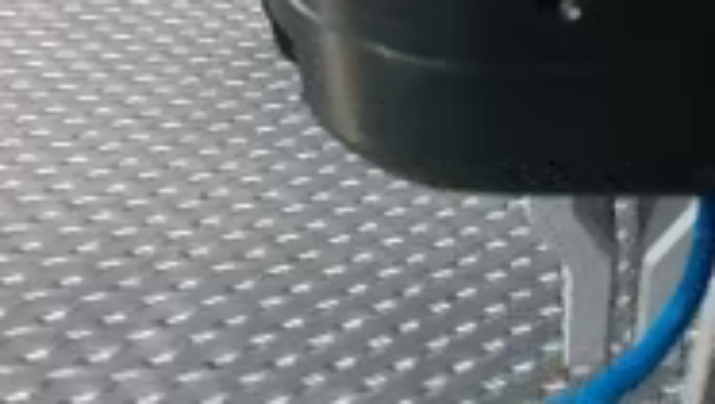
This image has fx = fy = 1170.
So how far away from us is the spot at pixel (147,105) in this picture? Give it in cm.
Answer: approximately 54.3 centimetres
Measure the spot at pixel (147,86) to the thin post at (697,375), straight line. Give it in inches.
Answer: approximately 12.6 inches
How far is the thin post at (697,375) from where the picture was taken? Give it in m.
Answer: approximately 0.317 metres
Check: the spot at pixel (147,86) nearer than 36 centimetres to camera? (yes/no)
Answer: no
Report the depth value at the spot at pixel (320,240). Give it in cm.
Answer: approximately 45.4 centimetres
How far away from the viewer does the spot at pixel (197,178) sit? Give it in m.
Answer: approximately 0.492 metres
